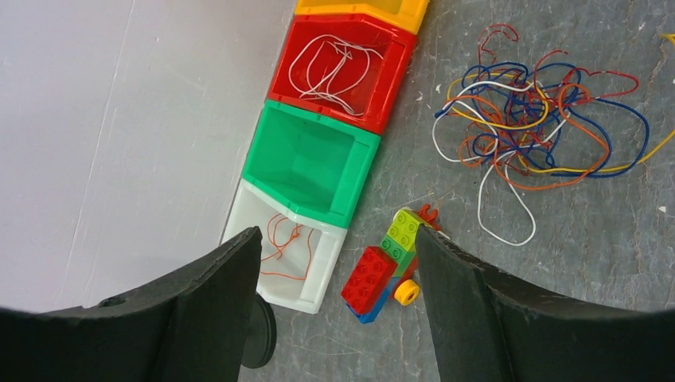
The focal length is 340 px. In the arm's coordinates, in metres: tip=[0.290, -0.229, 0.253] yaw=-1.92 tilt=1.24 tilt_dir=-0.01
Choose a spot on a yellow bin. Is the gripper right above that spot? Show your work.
Yellow bin: at (408, 16)
Going straight down, the gripper lands at: (518, 254)
Gap right in the image ≈ -0.069 m
Gap up in the image ≈ 0.266 m
Image right, in the arm's axes = (cos(yaw), sin(yaw)) = (cos(-1.92), sin(-1.92)) = (-0.342, -0.940)
Image up, in the arm's axes = (-sin(yaw), cos(yaw)) = (0.940, -0.342)
Move = gap right * image right + gap up * image up = -0.069 * (-0.342, -0.940) + 0.266 * (0.940, -0.342) = (0.274, -0.026) m
New position = tip + move = (0.290, -0.229) + (0.274, -0.026) = (0.564, -0.255) m
Distance to move = sqrt(0.274^2 + (-0.026)^2) = 0.275 m
Lined up (within 0.02 m)? 0.275 >= 0.02, so no
